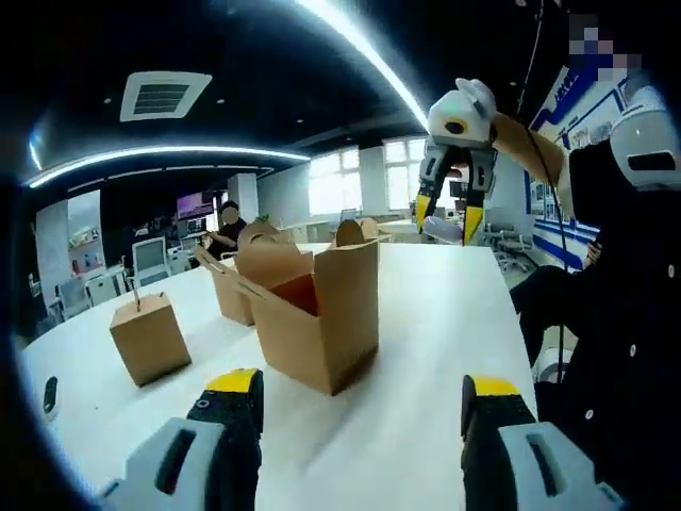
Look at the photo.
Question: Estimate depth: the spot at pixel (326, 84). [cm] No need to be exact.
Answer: approx. 210 cm

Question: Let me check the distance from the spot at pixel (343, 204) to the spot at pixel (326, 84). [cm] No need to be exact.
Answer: approx. 317 cm

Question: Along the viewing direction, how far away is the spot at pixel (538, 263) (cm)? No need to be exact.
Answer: approx. 246 cm

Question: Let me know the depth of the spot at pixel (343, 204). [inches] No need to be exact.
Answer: approx. 204 in

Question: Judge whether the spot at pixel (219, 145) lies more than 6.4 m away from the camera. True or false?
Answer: false

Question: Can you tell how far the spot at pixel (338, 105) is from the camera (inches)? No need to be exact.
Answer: approx. 108 in

